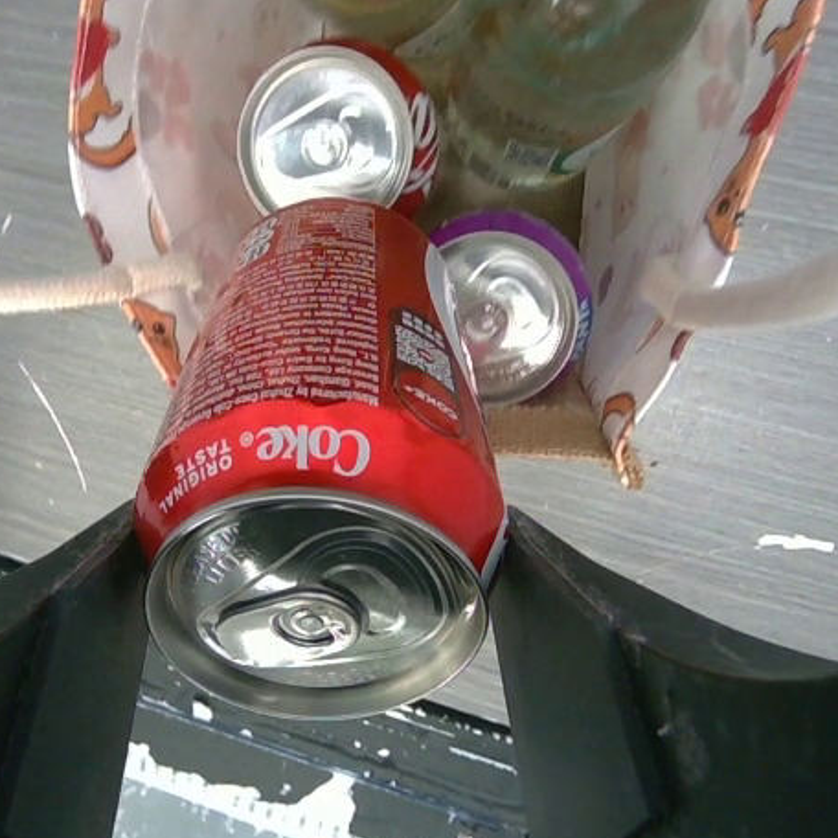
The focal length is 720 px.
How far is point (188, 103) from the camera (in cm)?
24.4
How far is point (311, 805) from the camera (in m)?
0.445
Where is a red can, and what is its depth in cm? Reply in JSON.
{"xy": [339, 122], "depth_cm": 21.0}
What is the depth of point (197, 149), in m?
0.253
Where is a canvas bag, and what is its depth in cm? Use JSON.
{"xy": [171, 57], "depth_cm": 22.9}
